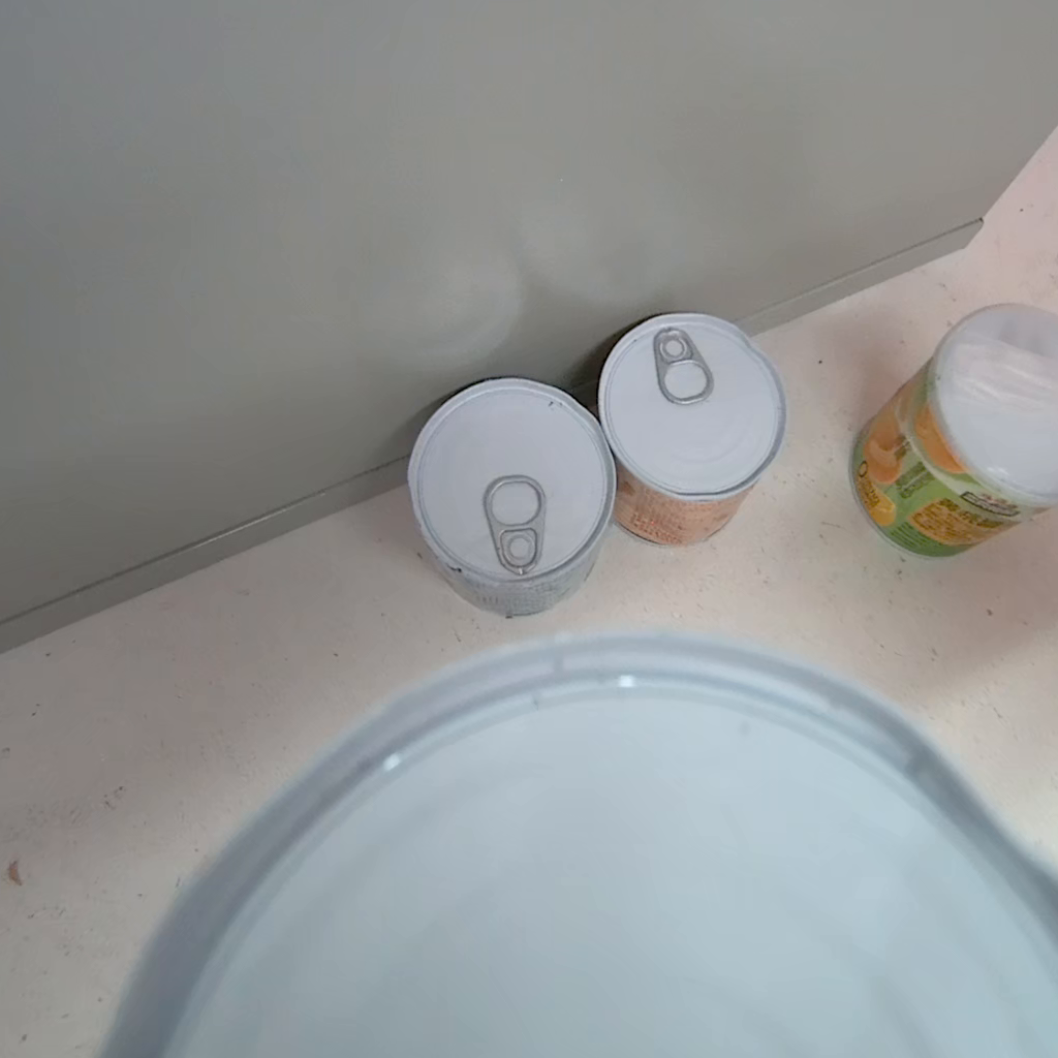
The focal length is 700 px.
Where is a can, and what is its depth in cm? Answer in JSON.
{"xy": [693, 395], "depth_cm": 27.3}
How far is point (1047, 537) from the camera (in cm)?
33.7
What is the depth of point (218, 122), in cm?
13.6
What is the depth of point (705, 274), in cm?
28.0
